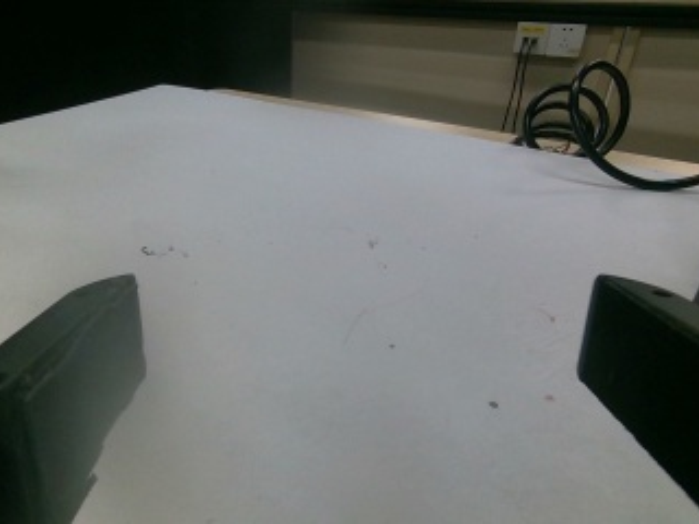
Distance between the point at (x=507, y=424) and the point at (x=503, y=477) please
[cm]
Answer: 2.2
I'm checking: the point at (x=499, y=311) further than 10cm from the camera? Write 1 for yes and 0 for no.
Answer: 1
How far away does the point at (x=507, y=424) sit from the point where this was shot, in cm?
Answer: 17.1
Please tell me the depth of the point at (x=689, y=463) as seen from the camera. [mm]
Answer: 67
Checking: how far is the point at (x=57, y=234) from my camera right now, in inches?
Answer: 11.0
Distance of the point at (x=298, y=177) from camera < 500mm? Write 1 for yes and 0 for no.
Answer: 1
